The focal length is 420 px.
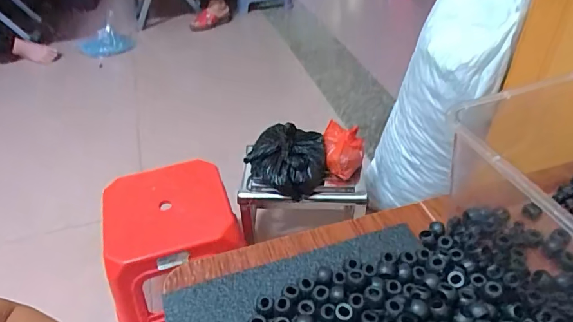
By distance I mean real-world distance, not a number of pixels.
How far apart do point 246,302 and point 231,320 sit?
0.021 metres

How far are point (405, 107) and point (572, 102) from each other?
409mm

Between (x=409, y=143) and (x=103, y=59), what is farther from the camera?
(x=103, y=59)

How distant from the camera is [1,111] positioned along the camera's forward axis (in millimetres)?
1939

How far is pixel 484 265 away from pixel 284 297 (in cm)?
18.7

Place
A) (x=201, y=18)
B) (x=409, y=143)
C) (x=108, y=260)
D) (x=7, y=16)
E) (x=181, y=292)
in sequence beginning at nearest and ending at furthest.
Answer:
(x=181, y=292) < (x=108, y=260) < (x=409, y=143) < (x=7, y=16) < (x=201, y=18)

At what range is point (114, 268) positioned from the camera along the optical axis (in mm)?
772

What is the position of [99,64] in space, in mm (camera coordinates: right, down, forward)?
(-900, -463, 2025)

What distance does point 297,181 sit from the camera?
92.9 cm

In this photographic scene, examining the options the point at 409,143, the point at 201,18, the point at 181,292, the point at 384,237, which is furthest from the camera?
the point at 201,18

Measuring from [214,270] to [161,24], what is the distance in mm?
2309

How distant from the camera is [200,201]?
85.8cm

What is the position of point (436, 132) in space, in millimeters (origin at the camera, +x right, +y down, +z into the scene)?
(306, -58, 855)

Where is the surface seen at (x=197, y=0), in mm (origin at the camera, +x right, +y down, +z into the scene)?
(-481, -870, 2287)

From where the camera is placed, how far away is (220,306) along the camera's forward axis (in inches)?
14.57

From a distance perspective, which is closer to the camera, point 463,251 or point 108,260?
point 463,251

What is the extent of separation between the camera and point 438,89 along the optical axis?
30.85 inches

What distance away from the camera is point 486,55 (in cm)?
68.9

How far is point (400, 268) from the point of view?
38.0cm

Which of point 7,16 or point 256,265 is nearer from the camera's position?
point 256,265

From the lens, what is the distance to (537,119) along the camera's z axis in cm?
59.4

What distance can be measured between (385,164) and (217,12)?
1.597 m

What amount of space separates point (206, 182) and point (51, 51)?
5.167 ft
